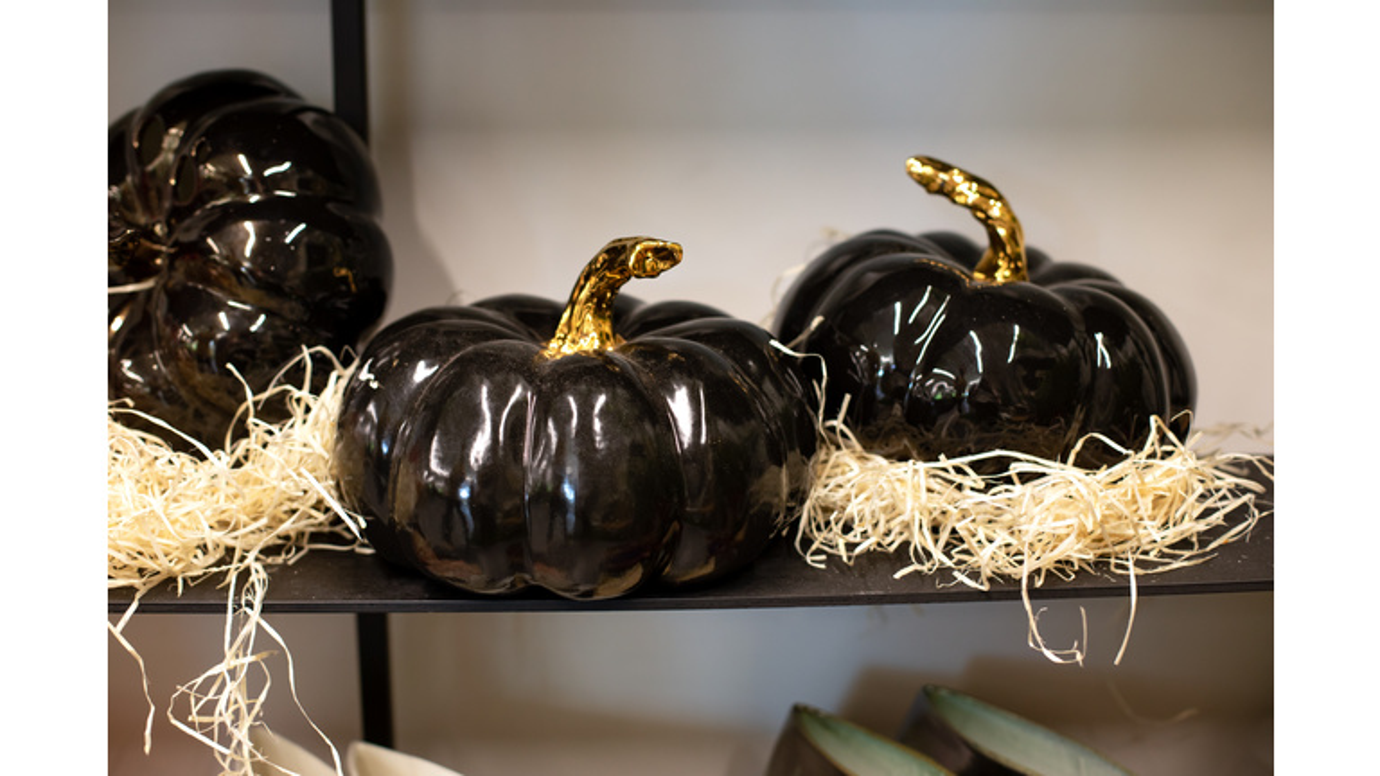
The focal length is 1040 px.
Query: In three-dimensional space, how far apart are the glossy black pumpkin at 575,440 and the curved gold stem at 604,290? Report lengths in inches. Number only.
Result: 3.9
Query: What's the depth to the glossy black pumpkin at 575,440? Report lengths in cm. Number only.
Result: 50.6
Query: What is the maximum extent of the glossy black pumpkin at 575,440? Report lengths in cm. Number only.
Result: 24.4
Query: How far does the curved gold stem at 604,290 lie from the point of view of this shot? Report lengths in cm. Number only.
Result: 56.3
